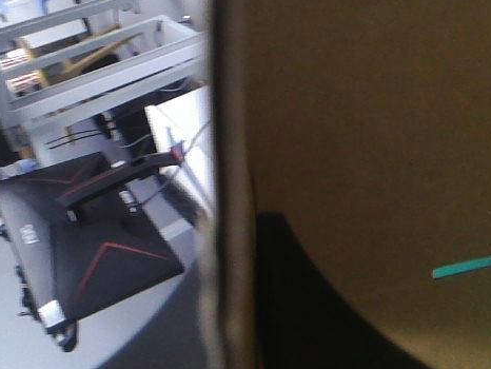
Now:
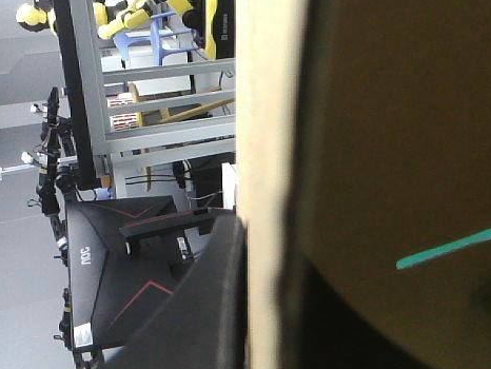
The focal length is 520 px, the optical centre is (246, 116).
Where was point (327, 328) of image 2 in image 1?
on the gripper
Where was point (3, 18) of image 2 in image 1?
out of view
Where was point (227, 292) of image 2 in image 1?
on the gripper
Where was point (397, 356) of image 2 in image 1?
on the gripper
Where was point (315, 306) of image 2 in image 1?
on the gripper
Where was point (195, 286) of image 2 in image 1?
on the gripper
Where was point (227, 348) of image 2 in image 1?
on the gripper
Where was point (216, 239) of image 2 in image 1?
on the gripper
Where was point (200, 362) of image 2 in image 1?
on the gripper
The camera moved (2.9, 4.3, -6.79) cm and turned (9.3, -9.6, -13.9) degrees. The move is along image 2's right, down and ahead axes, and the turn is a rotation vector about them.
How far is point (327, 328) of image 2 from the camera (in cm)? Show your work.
Same point in image 1: it moves with the camera, so can't triangulate
Depth ~ 7.3 cm
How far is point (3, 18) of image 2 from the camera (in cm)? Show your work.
Same point in image 1: out of view, so can't triangulate
Depth ~ 466.9 cm
